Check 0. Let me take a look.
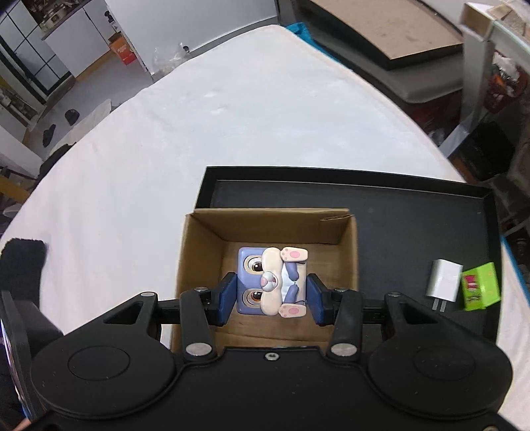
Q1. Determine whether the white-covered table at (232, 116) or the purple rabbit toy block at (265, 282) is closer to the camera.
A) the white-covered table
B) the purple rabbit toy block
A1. B

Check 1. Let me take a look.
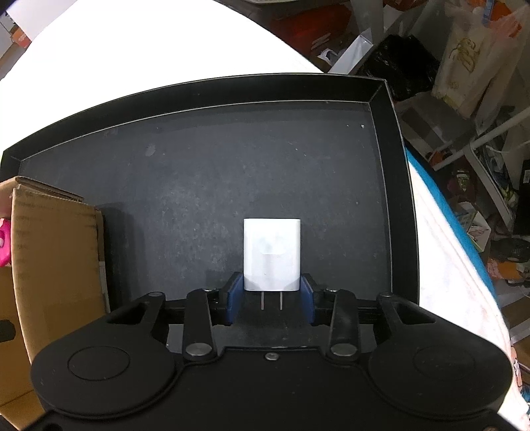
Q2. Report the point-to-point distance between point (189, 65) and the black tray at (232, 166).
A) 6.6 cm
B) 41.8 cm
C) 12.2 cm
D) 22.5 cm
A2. C

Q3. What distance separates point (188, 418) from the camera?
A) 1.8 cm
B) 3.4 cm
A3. B

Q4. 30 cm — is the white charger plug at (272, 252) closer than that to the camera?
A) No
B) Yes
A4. B

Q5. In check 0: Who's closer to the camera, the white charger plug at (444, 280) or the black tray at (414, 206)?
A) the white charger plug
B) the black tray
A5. A

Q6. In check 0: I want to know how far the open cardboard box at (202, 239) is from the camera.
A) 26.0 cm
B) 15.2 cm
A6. A

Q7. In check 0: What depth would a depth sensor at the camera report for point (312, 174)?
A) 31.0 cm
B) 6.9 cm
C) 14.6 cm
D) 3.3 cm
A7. A

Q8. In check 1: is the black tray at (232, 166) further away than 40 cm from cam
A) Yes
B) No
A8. B

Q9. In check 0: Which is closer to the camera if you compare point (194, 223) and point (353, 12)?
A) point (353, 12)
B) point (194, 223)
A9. B

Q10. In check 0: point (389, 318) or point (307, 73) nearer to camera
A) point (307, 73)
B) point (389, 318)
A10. B

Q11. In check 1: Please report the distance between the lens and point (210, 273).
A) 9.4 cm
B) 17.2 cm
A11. B

